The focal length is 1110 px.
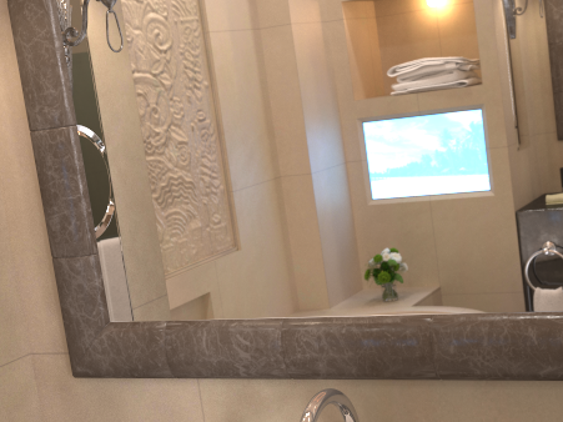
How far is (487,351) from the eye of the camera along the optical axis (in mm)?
1568

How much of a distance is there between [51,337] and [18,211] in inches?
9.2

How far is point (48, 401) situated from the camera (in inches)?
79.6

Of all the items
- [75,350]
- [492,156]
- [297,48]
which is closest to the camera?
[492,156]

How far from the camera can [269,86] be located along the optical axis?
168 centimetres

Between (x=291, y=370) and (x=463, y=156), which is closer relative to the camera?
(x=463, y=156)

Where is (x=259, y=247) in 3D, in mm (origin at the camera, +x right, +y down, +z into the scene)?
(-35, 58, 1737)

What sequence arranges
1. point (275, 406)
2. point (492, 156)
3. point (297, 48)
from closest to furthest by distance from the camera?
point (492, 156)
point (297, 48)
point (275, 406)

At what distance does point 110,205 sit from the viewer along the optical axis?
1856 millimetres

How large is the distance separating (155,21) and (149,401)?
2.13 ft

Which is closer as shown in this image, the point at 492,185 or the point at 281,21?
the point at 492,185

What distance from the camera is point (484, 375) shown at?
62.4 inches

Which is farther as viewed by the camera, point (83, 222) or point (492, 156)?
point (83, 222)

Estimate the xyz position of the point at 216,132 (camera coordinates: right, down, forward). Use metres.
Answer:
(-0.10, -0.12, 1.74)

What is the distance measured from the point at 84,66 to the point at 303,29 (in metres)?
0.41

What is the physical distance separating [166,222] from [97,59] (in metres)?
0.29

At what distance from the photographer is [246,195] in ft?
5.68

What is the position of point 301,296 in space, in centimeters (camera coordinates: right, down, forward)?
(3, 13, 172)

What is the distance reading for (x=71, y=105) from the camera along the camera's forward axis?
6.08 ft

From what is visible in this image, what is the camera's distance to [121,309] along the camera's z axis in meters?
1.88

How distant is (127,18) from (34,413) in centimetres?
75

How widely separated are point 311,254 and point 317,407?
26 cm

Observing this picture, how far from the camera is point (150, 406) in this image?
1.92 metres
